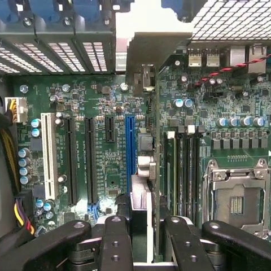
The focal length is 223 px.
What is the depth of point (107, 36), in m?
0.123
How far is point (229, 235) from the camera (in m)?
0.094
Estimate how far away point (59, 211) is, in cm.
23.2
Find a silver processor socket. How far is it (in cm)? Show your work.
Pixel: (236, 197)
Opposite edges: (202, 198), (269, 198)
Size in the image = 269 − 202 = 67 px
True size ≈ 7.5 cm
Depth = focal length × true size ÷ size in the image = 223 × 7.5 ÷ 67 = 25.0 cm
